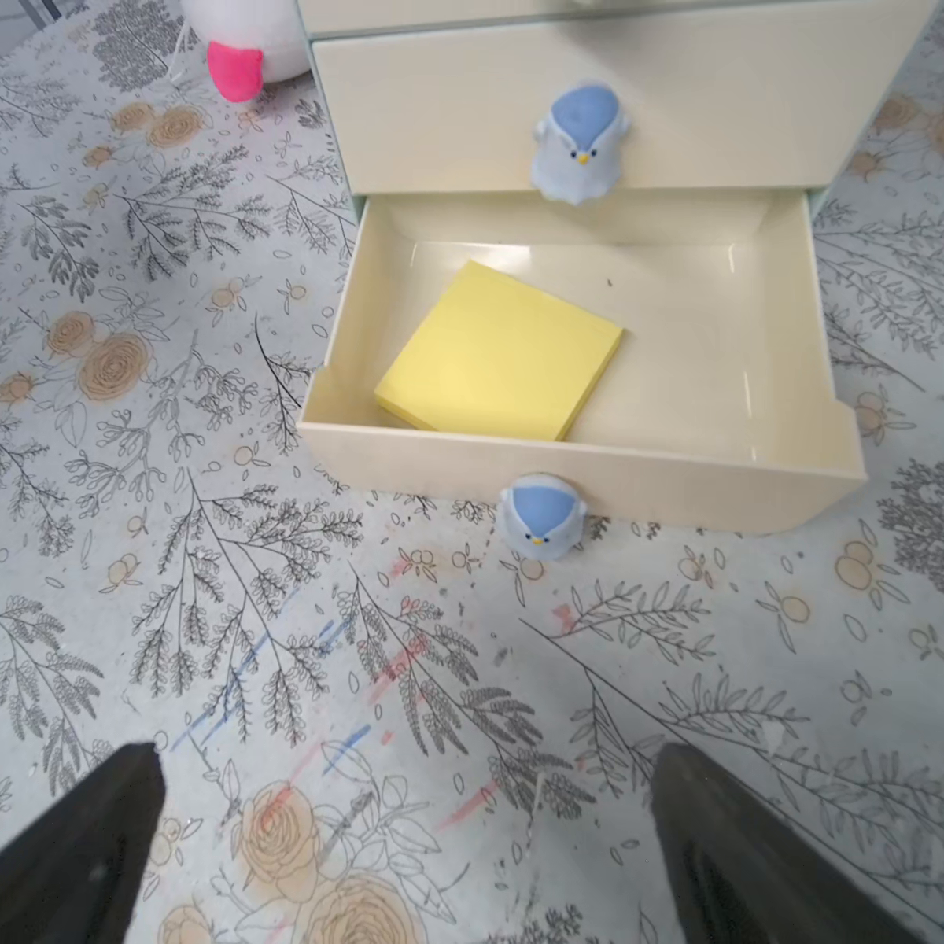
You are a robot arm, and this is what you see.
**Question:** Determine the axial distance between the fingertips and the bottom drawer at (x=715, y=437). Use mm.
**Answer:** 130

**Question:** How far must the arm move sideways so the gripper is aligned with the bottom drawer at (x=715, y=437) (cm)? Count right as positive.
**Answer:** 12.0

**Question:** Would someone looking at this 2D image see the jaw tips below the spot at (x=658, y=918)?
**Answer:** no

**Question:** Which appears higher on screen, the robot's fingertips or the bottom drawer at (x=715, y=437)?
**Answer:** the bottom drawer at (x=715, y=437)

